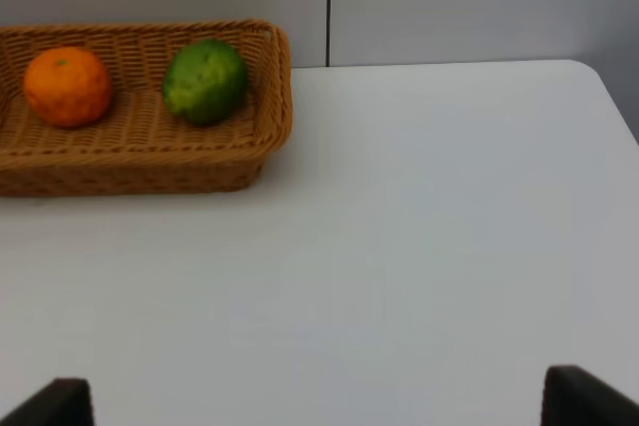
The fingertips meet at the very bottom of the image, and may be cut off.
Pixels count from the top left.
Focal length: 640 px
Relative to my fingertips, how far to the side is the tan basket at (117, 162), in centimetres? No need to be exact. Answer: Close to 14 centimetres left.
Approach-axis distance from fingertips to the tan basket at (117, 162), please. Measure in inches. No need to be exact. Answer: 15 inches in the pointing direction.
